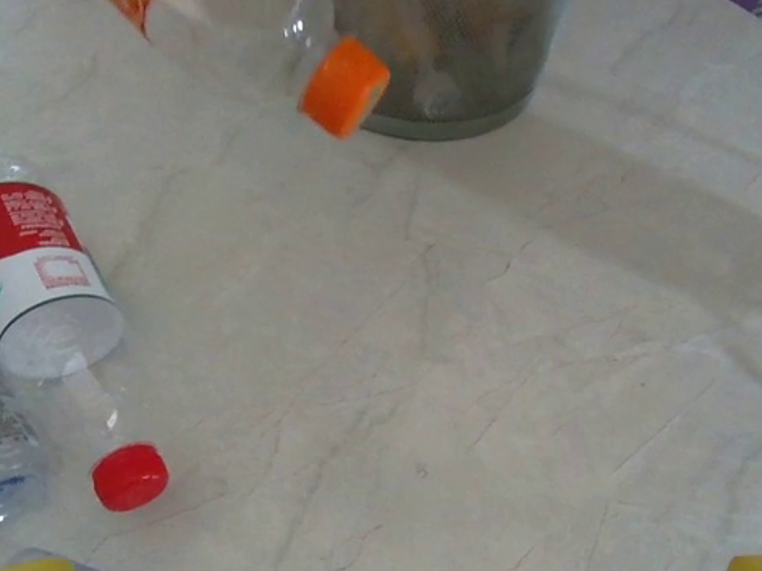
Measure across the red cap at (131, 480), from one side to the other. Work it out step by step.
True size ≈ 2.9 cm
Edge pixels: (116, 450), (143, 504)
Apparent size = √((143 - 116)² + (504 - 450)²) = 60 px
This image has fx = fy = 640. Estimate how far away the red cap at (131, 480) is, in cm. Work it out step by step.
Depth = focal length · true size / apparent size = 640 · 2.9 / 60 = 30.9 cm
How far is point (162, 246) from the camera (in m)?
0.411
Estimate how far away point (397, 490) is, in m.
0.343
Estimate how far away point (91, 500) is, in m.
0.324
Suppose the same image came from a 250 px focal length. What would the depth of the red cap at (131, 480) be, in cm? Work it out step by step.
Depth = focal length · true size / apparent size = 250 · 2.9 / 60 = 12.1 cm
